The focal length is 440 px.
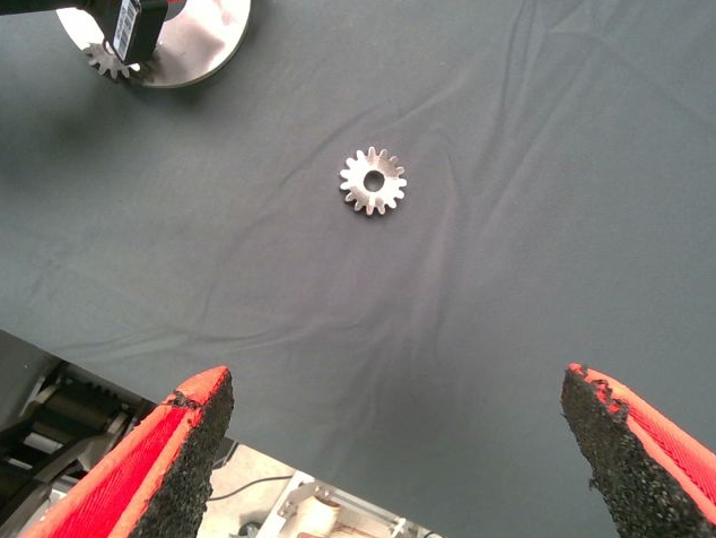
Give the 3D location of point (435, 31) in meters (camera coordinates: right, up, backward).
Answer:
(0.062, 0.190, -0.341)

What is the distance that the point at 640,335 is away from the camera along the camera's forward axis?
39.7cm

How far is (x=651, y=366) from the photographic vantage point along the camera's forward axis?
0.40m

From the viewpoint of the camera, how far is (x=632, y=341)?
0.40 meters

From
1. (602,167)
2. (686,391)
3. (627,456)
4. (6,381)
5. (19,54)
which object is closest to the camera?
(627,456)

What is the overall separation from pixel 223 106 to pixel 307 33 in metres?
0.09

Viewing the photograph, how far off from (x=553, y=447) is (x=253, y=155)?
0.38 meters

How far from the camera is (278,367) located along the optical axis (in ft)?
1.20

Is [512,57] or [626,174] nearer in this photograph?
[512,57]

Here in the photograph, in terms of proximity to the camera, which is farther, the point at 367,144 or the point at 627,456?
the point at 367,144

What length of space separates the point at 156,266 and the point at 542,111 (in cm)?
34.2

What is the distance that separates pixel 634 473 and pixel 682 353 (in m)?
0.42

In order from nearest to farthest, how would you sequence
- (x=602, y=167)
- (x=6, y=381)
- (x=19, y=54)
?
(x=19, y=54), (x=602, y=167), (x=6, y=381)

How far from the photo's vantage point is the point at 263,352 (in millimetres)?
362

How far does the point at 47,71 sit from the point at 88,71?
0.03 metres

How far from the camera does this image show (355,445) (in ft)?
1.25

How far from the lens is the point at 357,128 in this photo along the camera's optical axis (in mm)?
345

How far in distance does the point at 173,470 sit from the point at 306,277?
287 mm

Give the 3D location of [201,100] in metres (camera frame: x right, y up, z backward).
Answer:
(-0.120, 0.129, -0.330)

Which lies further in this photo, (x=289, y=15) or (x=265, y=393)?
(x=265, y=393)

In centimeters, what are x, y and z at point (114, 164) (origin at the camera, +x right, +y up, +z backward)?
(-18.6, 8.0, -32.9)

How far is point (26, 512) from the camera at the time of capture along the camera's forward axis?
516mm

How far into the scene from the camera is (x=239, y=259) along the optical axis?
1.147ft
